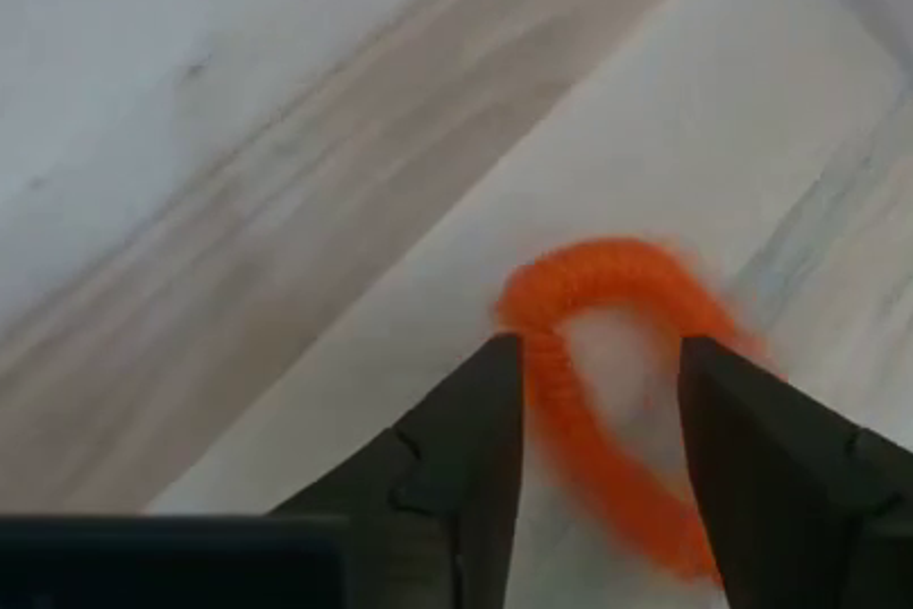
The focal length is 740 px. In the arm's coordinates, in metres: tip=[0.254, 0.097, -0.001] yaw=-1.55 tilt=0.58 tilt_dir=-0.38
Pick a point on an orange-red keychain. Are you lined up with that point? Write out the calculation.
Orange-red keychain: at (608, 386)
Going straight down, the gripper lands at: (587, 373)
Error right in the image ~ 0.005 m
Error up in the image ~ -0.002 m
Image right, in the arm's axes = (cos(yaw), sin(yaw)) = (cos(-1.55), sin(-1.55)) = (0.021, -1.000)
Image up, in the arm's axes = (-sin(yaw), cos(yaw)) = (1.000, 0.021)
Move = error right * image right + error up * image up = 0.005 * (0.021, -1.000) + (-0.002) * (1.000, 0.021) = (-0.002, -0.005) m
New position = tip + move = (0.254, 0.097) + (-0.002, -0.005) = (0.252, 0.092) m
Length of the move = sqrt((-0.002)**2 + (-0.005)**2) = 0.005 m
Lined up (within 0.02 m)? 0.005 < 0.02, so yes
